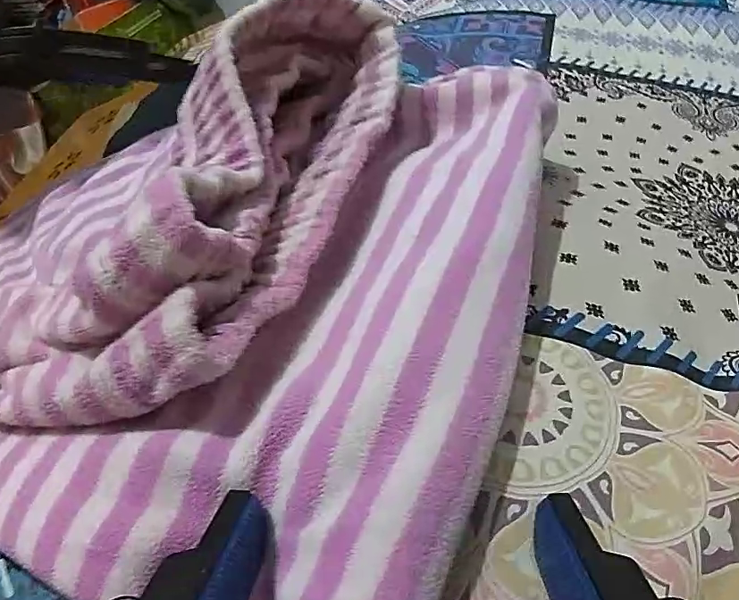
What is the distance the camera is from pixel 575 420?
0.457 feet

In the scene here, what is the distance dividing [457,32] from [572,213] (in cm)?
24.5

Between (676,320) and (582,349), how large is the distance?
0.043 m

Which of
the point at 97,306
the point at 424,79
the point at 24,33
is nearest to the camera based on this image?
the point at 97,306

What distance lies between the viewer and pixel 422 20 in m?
0.423

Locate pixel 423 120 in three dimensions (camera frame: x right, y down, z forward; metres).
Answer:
(0.021, -0.073, 0.214)

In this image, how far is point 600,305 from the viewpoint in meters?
0.172

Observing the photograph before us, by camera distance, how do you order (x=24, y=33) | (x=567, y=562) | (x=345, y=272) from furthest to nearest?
(x=24, y=33), (x=345, y=272), (x=567, y=562)

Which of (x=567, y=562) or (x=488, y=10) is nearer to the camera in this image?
(x=567, y=562)

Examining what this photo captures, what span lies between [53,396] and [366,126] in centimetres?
12.9

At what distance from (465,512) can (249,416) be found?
0.192 feet

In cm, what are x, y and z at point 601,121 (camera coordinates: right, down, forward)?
(13.8, -11.2, 30.4)

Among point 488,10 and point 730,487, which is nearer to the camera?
point 730,487

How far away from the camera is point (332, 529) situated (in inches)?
4.32

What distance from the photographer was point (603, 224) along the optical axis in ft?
0.697

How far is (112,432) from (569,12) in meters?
0.429

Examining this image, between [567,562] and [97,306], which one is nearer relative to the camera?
[567,562]

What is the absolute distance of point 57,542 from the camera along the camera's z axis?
117 millimetres

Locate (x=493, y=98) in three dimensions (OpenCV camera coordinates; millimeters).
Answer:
(49, -83, 212)

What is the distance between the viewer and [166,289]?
13.7 centimetres

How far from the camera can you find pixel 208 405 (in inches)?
5.43

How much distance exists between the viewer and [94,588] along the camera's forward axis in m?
0.108

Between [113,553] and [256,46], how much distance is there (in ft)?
0.547
